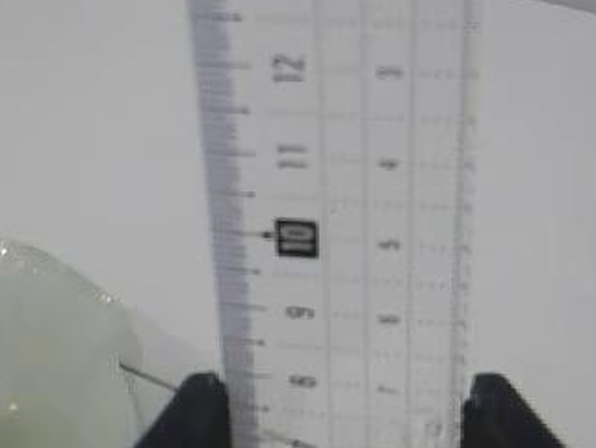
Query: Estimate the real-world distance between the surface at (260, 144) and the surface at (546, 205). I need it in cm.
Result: approx. 49.8 centimeters
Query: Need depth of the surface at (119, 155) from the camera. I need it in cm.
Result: approx. 60.1 centimeters
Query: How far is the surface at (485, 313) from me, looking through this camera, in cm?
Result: approx. 48.4 centimeters
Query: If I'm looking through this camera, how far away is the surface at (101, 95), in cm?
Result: approx. 66.7 centimeters
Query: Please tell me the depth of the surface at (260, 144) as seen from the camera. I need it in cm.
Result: approx. 10.1 centimeters
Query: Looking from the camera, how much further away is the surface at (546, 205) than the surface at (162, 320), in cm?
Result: approx. 9.9 centimeters
